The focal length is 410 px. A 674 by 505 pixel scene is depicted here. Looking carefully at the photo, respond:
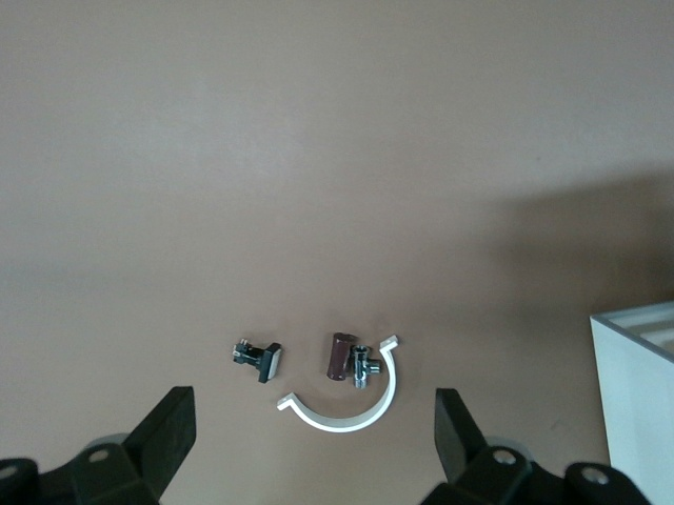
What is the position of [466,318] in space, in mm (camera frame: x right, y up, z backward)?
(176, -86, -571)

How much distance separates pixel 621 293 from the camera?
554 mm

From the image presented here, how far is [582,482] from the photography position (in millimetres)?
93

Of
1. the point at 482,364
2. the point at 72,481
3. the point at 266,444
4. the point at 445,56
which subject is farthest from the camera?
the point at 266,444

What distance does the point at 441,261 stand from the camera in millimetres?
560

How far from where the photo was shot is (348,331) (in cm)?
58.4

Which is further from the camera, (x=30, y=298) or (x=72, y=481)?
(x=30, y=298)

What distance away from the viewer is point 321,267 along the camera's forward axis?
57.1 cm

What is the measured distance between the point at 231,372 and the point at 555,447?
0.491 m

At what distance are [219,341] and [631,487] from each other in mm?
565

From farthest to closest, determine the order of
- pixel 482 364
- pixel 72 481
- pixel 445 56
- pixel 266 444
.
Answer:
pixel 266 444 > pixel 482 364 > pixel 445 56 > pixel 72 481

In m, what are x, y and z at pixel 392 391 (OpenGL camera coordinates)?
(0.074, -0.191, -0.578)

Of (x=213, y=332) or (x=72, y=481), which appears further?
(x=213, y=332)

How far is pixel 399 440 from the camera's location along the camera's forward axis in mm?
605

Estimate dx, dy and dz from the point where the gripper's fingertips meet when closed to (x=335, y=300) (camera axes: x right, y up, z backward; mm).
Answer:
(3, 1, -413)

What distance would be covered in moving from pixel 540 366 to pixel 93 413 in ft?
2.216

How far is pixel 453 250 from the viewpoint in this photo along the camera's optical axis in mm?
557

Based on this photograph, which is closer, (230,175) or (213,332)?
(230,175)

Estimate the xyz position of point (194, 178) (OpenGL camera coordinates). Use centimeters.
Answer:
(-20.1, 10.8, -55.9)

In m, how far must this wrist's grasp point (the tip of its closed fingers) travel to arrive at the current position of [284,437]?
0.503

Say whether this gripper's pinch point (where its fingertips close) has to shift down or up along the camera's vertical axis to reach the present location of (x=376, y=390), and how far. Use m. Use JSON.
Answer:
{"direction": "down", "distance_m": 0.133}

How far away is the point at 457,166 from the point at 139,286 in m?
0.478

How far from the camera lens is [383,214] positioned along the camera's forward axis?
0.553m

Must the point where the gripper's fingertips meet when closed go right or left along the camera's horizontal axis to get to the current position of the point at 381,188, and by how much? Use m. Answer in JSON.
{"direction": "right", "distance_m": 0.066}

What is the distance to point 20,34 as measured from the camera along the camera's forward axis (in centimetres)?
53.9

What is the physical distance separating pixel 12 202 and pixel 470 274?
656 mm

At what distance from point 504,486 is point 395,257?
0.474 metres
